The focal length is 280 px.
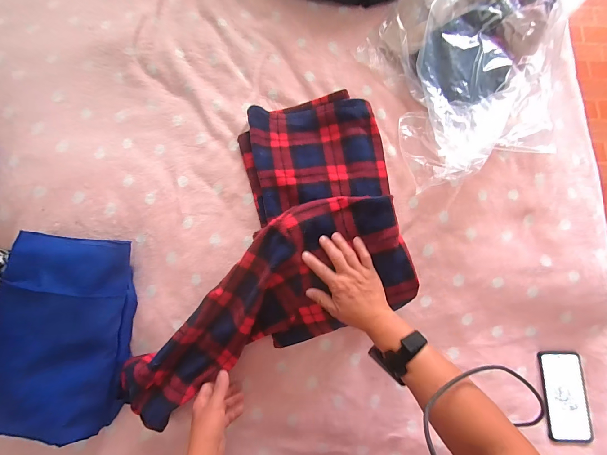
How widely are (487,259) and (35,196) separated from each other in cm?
91.2

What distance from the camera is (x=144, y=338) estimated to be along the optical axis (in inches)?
22.32

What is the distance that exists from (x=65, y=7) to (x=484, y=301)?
1.090 meters

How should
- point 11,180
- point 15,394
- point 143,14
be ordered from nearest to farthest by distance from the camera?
point 15,394
point 11,180
point 143,14

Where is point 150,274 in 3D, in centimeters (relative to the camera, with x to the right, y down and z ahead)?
(-30.7, 9.4, 56.8)

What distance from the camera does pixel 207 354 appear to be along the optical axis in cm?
52.5

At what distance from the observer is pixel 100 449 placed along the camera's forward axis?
55.6cm

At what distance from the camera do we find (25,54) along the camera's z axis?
60.0cm

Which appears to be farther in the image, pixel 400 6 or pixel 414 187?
pixel 400 6

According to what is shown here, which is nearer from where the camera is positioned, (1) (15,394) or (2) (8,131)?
(1) (15,394)

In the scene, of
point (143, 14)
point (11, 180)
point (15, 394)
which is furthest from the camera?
point (143, 14)

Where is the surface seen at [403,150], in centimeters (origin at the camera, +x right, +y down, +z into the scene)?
(21.4, -16.4, 60.4)

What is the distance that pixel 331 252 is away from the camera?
1.547ft

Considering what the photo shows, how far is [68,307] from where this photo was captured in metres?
0.481

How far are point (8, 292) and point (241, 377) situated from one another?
0.438 meters

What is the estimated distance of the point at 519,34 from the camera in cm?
59.4

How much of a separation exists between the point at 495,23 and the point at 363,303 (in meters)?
0.653

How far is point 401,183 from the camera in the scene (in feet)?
1.979

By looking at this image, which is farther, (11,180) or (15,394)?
(11,180)

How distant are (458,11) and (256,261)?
0.675 metres

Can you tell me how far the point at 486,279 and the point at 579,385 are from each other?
273mm

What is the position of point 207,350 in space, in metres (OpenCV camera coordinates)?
(-0.180, 0.230, 0.528)

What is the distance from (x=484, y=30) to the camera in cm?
59.4
